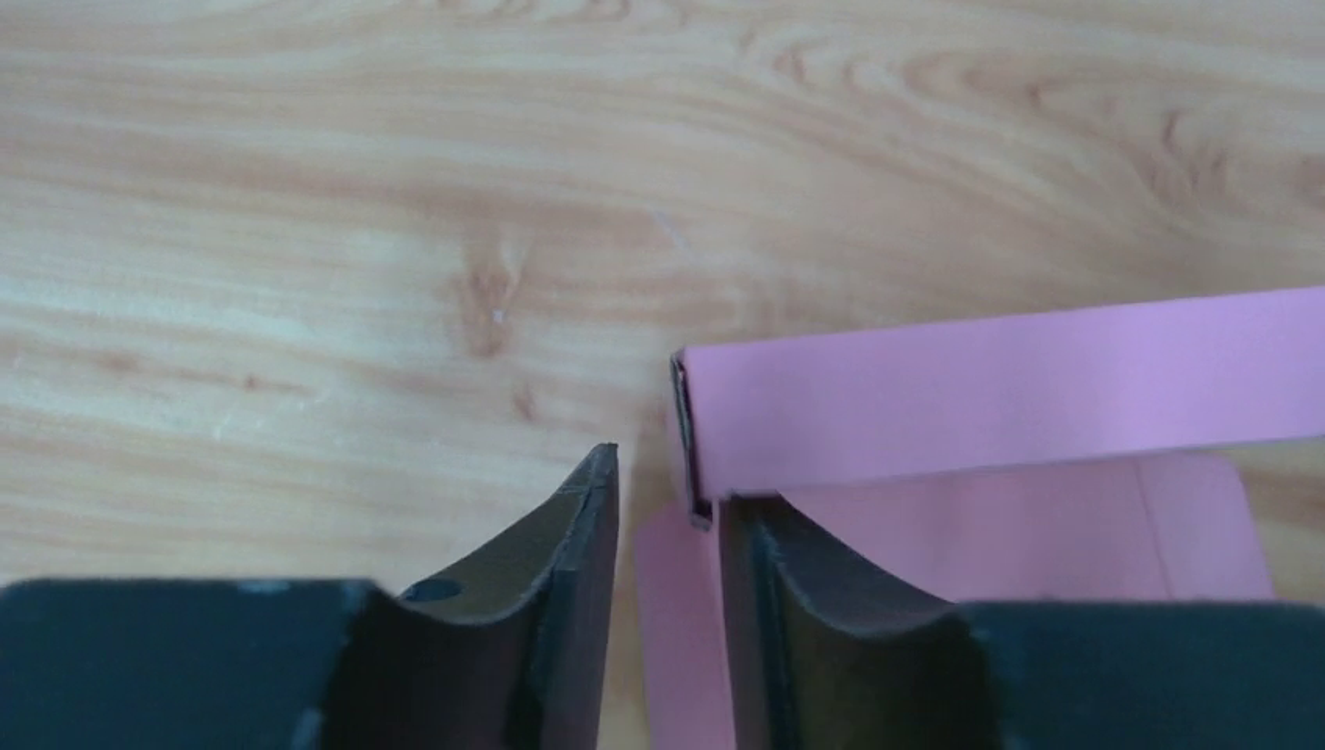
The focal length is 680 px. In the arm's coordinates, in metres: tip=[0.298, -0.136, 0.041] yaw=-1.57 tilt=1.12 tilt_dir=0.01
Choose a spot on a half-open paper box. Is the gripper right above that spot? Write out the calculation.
Half-open paper box: at (977, 444)
Spot straight below the gripper: (668, 460)
Gap right in the picture ≈ 0.045 m
Gap up in the picture ≈ -0.003 m
Picture right, in the arm's axes = (cos(yaw), sin(yaw)) = (cos(-1.57), sin(-1.57)) = (0.001, -1.000)
Picture up, in the arm's axes = (-sin(yaw), cos(yaw)) = (1.000, 0.001)
Move = gap right · picture right + gap up · picture up = 0.045 · (0.001, -1.000) + (-0.003) · (1.000, 0.001) = (-0.003, -0.045) m
Target = tip + move = (0.298, -0.136) + (-0.003, -0.045) = (0.295, -0.181) m
Length of the move = √((-0.003)² + (-0.045)²) = 0.045 m
Lined up (within 0.02 m)? 0.045 ≥ 0.02, so no
